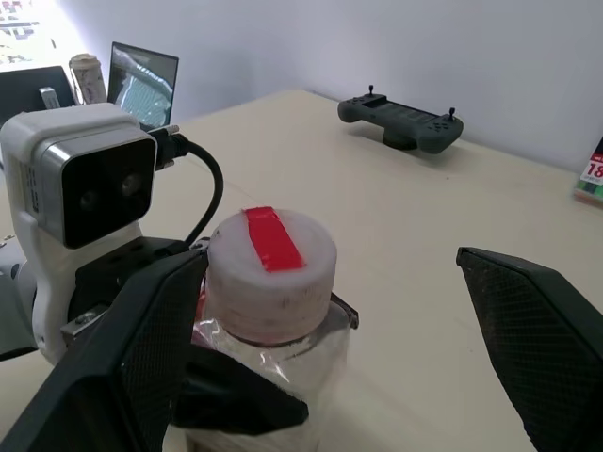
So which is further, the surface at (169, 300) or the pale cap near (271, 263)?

pale cap near (271, 263)

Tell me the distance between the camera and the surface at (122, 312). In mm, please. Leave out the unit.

67

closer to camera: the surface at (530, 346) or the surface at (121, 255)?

surface at (530, 346)

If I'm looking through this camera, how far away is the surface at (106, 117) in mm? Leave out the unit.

150

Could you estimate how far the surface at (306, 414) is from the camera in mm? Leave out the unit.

120

